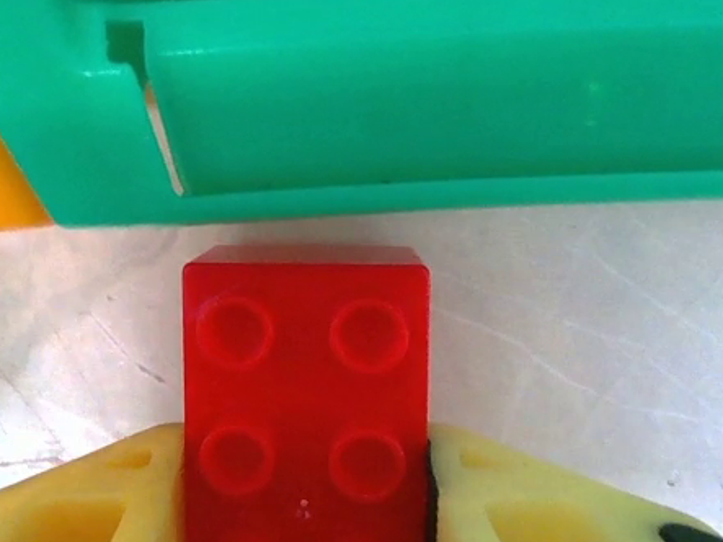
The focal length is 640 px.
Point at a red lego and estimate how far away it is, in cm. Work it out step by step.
Location: (306, 382)
Edge pixels: (185, 434), (426, 434)
Span in the image = 426 - 185 = 241 px
Real span: about 3.1 cm
Depth = focal length * real span / span in the image = 640 * 3.1 / 241 = 8.2 cm
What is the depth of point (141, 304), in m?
0.11
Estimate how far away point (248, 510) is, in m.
0.08
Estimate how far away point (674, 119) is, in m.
0.06
